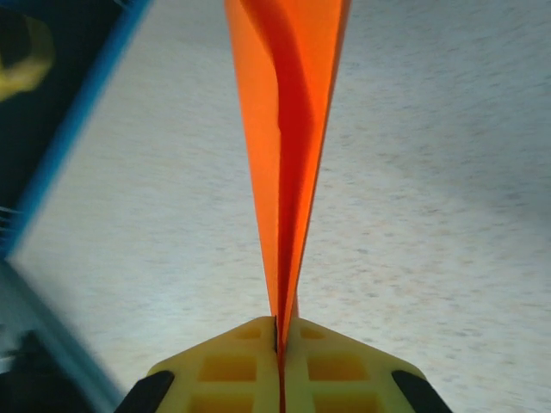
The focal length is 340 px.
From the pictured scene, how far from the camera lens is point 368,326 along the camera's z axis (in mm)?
281

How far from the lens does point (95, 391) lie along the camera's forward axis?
39.6 cm

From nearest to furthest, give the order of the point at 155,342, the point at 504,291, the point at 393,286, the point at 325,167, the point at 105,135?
the point at 504,291 → the point at 393,286 → the point at 325,167 → the point at 155,342 → the point at 105,135

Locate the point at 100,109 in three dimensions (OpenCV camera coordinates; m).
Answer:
(-0.299, -0.170, 0.566)

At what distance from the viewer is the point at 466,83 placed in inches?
11.79

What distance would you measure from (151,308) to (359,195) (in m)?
0.270

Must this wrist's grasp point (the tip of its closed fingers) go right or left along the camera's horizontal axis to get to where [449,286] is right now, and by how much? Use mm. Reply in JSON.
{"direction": "right", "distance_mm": 134}

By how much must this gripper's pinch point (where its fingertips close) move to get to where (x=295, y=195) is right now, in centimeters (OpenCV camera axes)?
(0.3, -3.8, -1.2)

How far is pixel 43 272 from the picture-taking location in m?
0.512

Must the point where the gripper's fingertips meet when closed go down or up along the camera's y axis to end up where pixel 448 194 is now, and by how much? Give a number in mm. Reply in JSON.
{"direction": "up", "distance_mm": 47}

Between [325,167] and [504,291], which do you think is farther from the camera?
[325,167]

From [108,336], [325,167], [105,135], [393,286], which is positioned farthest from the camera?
[105,135]

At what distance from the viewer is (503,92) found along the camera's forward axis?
283mm

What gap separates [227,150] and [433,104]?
0.747ft

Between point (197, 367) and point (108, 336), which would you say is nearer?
point (197, 367)

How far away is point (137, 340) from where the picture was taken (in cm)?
39.0

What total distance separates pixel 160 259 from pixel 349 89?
292 millimetres

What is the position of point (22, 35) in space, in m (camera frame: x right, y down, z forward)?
(-0.100, -0.069, 0.132)

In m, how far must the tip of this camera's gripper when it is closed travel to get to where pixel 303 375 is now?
0.031

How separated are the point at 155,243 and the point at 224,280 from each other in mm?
119

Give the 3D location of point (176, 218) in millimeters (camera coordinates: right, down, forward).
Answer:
(-123, 10, 415)

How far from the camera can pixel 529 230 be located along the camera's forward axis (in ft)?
0.815

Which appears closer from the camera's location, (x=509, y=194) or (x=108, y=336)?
(x=509, y=194)

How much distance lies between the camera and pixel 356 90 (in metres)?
0.349

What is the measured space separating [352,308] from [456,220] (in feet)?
0.370

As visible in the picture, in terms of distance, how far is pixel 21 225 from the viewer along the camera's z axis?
22.83 inches

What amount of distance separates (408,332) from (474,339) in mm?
46
